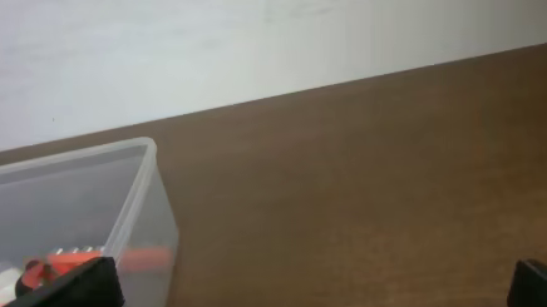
- So how far away from us is the spot at (516, 26) in this picture?
- Approximately 22.4 in
- In this image, which is closer: the spot at (29, 232) or the spot at (79, 60)?
- The spot at (29, 232)
- Distance from the spot at (270, 277) to the spot at (107, 224)?
- Approximately 6.4 in
- I need to know: is the spot at (270, 277) over 18 in from the camera? Answer yes or no.
- No
- What's the camera depth reading for the spot at (546, 168)?
- Approximately 14.0 in
- I want to know how far the spot at (161, 192) is from the camera.
- Approximately 13.8 in
- distance camera the spot at (107, 224)
- Approximately 15.3 in
